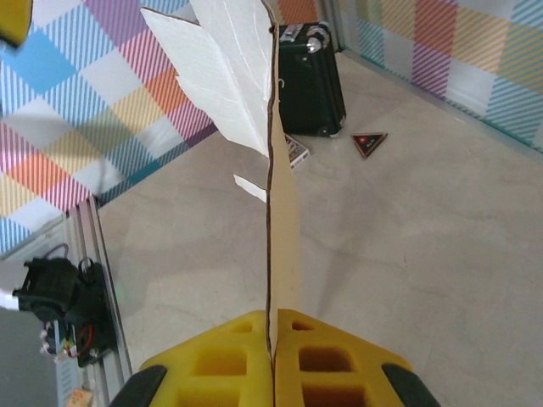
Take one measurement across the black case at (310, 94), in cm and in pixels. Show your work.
Physical span ~ 20.3 cm
Endpoints: (304, 24), (315, 135)
Span in the image = sqrt((315 - 304)**2 + (135 - 24)**2) = 112 px
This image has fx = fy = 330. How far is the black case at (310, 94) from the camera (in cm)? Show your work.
Distance = focal length * physical span / span in the image = 330 * 20.3 / 112 = 59.8 cm
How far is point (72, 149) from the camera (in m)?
0.73
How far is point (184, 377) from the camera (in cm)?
6.0
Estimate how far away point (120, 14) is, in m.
0.61
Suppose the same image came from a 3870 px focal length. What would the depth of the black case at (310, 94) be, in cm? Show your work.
Distance = focal length * physical span / span in the image = 3870 * 20.3 / 112 = 701.4 cm
